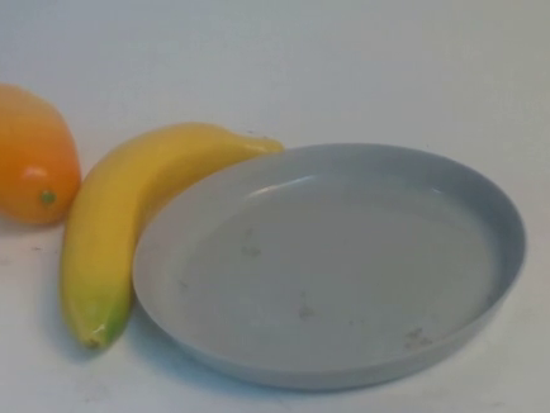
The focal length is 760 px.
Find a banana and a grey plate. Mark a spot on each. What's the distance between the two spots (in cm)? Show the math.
Banana: pixel (162, 161), depth ≈ 40.5 cm
Grey plate: pixel (337, 265), depth ≈ 37.1 cm
Offset across the image ≈ 10.9 cm
Depth offset = 40.5 - 37.1 = 3.4 cm
Distance = √(offset across the image² + depth offset²) = √(10.9² + 3.4²) = 11.4 cm
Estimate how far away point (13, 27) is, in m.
0.649
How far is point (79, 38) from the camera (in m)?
0.622
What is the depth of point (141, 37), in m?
0.620
